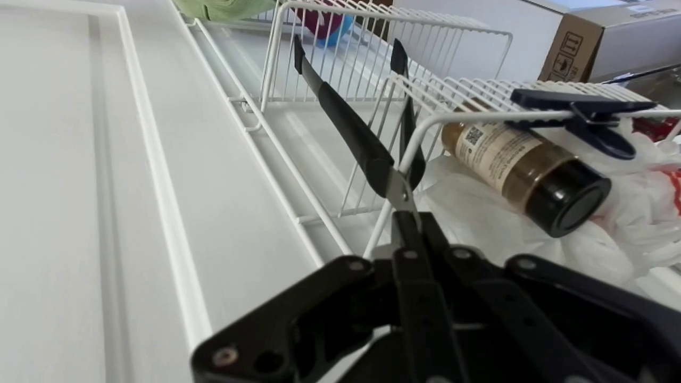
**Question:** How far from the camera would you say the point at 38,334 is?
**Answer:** ~186 mm

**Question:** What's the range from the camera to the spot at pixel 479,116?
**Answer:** ~194 mm

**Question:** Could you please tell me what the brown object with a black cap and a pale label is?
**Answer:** It is a bottle or jar with a printed label.

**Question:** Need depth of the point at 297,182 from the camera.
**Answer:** ~322 mm

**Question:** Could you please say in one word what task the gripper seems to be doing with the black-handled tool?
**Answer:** Grasping

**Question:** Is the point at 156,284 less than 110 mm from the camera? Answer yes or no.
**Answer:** no

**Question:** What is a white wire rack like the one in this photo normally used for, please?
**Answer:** Storing or organizing items

